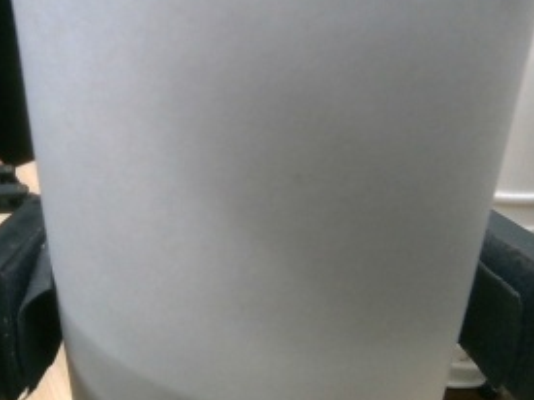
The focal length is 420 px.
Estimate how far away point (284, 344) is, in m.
0.05
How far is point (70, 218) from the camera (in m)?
0.06
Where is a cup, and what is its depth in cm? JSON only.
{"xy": [282, 94], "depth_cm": 4.2}
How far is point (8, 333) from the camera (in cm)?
6.6
